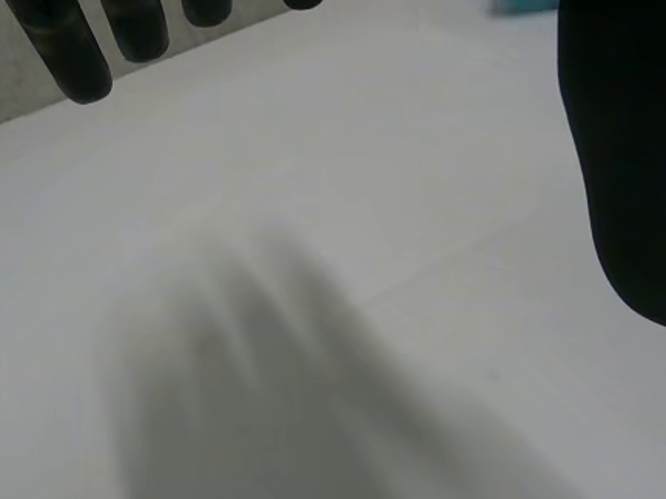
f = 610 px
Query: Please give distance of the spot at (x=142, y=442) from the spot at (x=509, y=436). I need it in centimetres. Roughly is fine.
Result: Best guess: 12 cm.
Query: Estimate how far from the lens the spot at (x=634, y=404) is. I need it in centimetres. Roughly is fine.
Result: That's 18 cm.
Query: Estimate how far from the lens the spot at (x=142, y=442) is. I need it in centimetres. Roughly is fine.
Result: Somewhere near 21 cm.
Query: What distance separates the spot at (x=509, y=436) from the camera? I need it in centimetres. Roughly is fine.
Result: Its depth is about 18 cm.
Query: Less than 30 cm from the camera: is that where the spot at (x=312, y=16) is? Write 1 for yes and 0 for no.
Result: 0
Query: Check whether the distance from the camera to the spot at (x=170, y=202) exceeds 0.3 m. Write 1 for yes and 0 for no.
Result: 1
